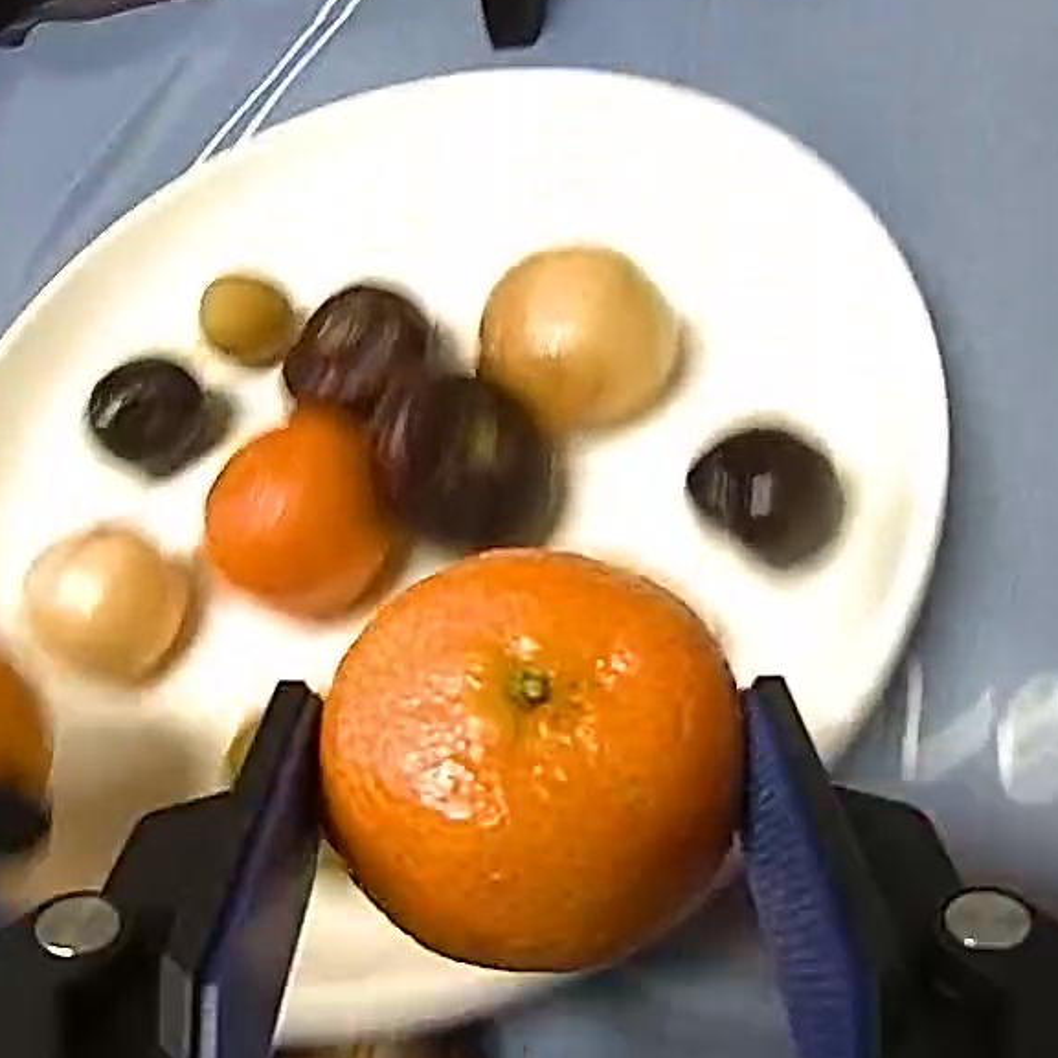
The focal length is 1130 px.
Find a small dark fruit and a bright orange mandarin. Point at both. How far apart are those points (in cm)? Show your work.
Small dark fruit: at (761, 487), depth ≈ 21.7 cm
Bright orange mandarin: at (528, 735), depth ≈ 10.1 cm
Offset in the image plane ≈ 4.7 cm
Depth offset = 21.7 − 10.1 = 11.6 cm
Straight-line distance = √(offset in the image plane² + depth offset²) = √(4.7² + 11.6²) = 12.5 cm
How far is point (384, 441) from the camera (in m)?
0.23
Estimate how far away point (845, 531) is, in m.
0.22
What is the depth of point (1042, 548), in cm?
21.4
